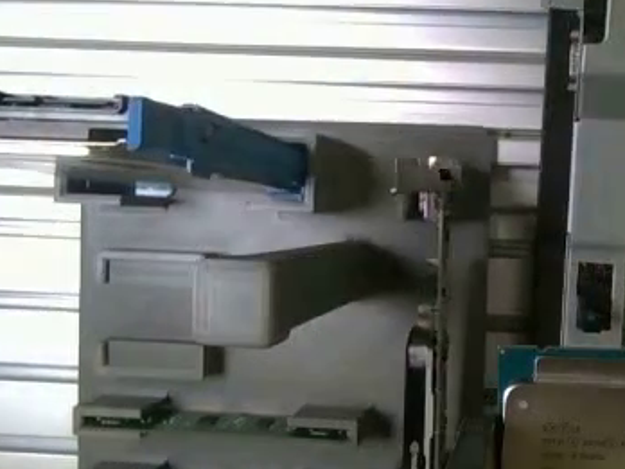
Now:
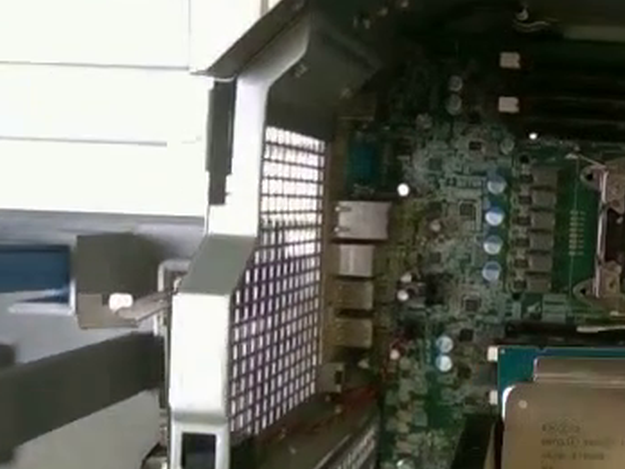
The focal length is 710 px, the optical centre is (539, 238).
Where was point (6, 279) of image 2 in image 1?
[270, 164]
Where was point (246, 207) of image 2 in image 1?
[624, 45]
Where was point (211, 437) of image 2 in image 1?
[608, 268]
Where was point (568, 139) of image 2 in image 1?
out of view
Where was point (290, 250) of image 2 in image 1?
hidden
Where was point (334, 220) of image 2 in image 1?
hidden
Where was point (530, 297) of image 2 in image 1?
out of view
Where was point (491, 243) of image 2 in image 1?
out of view
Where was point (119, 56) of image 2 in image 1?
out of view
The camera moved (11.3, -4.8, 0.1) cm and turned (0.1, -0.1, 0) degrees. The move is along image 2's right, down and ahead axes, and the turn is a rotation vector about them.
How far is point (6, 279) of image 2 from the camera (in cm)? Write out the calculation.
Same point in image 1: (270, 164)
Lens distortion: too large to triangulate
Estimated depth ≈ 29.7 cm
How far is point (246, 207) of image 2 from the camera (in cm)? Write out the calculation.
Same point in image 1: (624, 45)
Lens distortion: small
Corrected for the turn = (624, 45) rotated by (-0.1, 0.1, 0) degrees = (625, 46)
Parallax in x = 625 − 246 = 379 px
Pixels from centre = 625 − 539 = 86 px
Depth = (focal length × move right − pixels from centre × move ahead) / parallax = (710 × 11.3 − 86 × 0.1) / 379 = (8023 − 8.6) / 379 = 8014.4 / 379 = 21.1 cm
